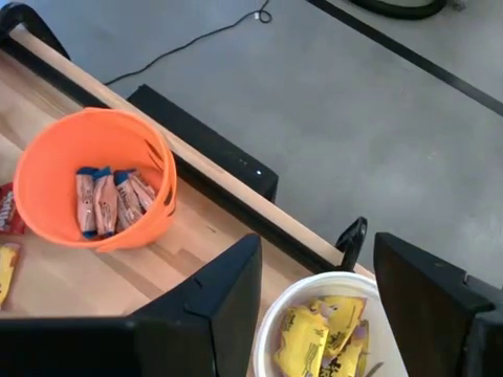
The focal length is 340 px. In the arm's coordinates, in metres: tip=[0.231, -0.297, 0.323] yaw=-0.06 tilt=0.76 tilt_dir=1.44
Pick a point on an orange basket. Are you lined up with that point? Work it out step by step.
Orange basket: pixel (95, 177)
Spot straight below the gripper: (284, 304)
Offset right in the picture ≈ -0.226 m
Offset up in the picture ≈ 0.145 m
Picture right, in the arm's axes = (cos(yaw), sin(yaw)) = (cos(-0.06), sin(-0.06)) = (0.998, -0.060)
Picture up, in the arm's axes = (-sin(yaw), cos(yaw)) = (0.060, 0.998)
Move = offset right × picture right + offset up × picture up = -0.226 × (0.998, -0.060) + 0.145 × (0.060, 0.998) = (-0.217, 0.158) m
New position = tip + move = (0.231, -0.297) + (-0.217, 0.158) = (0.014, -0.139) m
Length of the move = √((-0.217)² + 0.158²) = 0.268 m
Lined up (within 0.02 m)? 0.268 ≥ 0.02, so no
